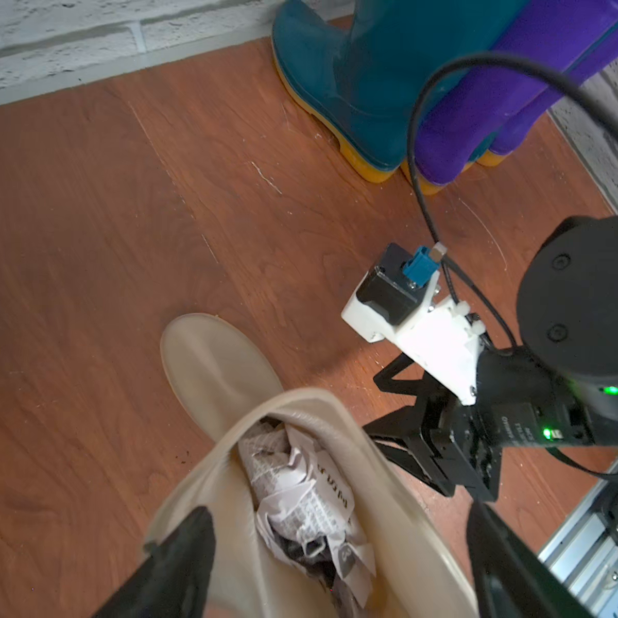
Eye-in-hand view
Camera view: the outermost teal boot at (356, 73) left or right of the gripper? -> right
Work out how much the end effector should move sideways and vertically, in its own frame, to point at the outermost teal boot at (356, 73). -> It's 1.5 centimeters right and 14.0 centimeters up in the gripper's frame.
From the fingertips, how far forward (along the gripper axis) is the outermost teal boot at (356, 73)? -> Around 38.5 centimeters to go.
